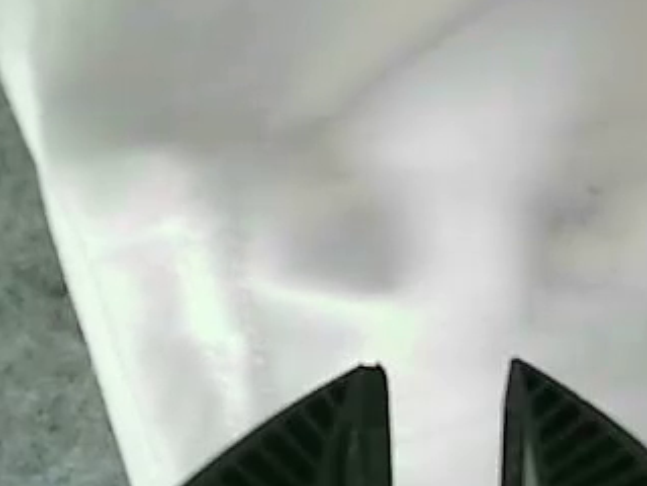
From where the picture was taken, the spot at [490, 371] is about 6 in away.
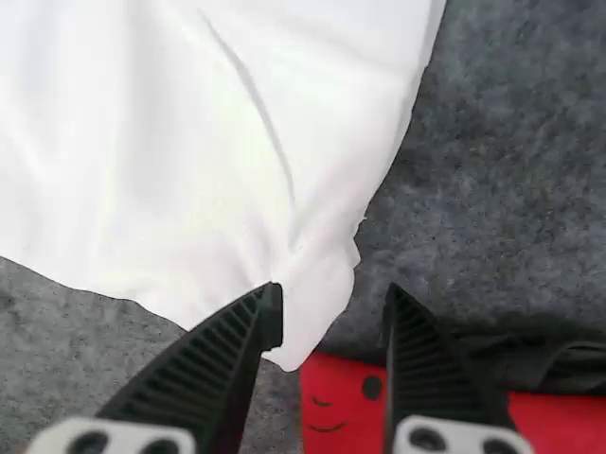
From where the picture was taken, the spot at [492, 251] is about 7 in away.
